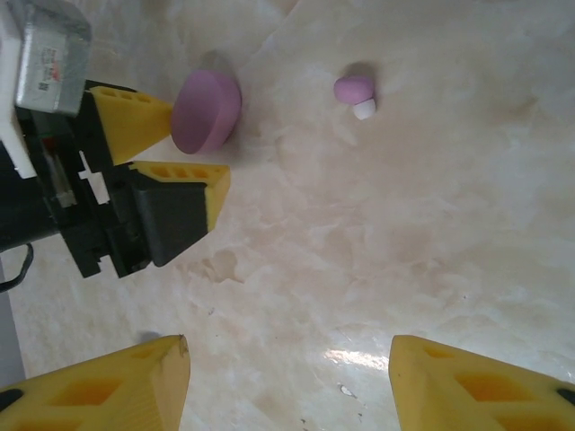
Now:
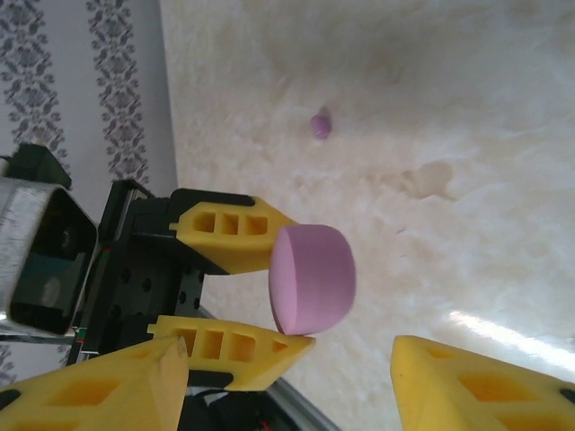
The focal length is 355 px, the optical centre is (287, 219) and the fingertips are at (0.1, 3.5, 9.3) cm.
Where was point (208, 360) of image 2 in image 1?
out of view
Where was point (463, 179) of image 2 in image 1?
[244, 263]
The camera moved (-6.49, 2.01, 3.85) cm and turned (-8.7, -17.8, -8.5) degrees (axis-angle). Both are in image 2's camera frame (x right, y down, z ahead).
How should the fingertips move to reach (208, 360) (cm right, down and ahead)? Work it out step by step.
In image 1: out of view, so can't triangulate
Depth by eye ≈ 13.8 cm
Right of the camera = (x − centre x) × depth / focal length = (208 − 287) × 13.8 / 355 = -3.1 cm
Down from the camera = (y − centre y) × depth / focal length = (360 − 219) × 13.8 / 355 = 5.5 cm
Offset = (right, down, depth) − fingertips = (-3.1, 5.5, 13.8) − (0.1, 3.5, 9.3) = (-3.2, 2.0, 4.5) cm
Is that point where the fingertips would close? no
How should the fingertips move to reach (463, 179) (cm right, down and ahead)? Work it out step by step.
In image 1: (244, 263)
Lens distortion: small
Without the rotation = (244, 263) rotated by (8.7, 17.8, 8.5) degrees = (353, 210)
Disparity in x = 353 − 463 = -110 px
Pixels from centre = 353 − 287 = 66 px
Depth = (focal length × move right − pixels from centre × move ahead) / disparity = (355 × (-6.49) − 66 × 3.85) / (-110) = (-2303.95 − 254.1) / (-110) = -2558.05 / (-110) = 23.3 cm
Right of the camera = (x − centre x) × depth / focal length = (463 − 287) × 23.3 / 355 = 11.6 cm
Down from the camera = (y − centre y) × depth / focal length = (179 − 219) × 23.3 / 355 = -2.6 cm
Offset = (right, down, depth) − fingertips = (11.6, -2.6, 23.3) − (0.1, 3.5, 9.3) = (11.5, -6.1, 14.0) cm
Is that point where the fingertips would close? no
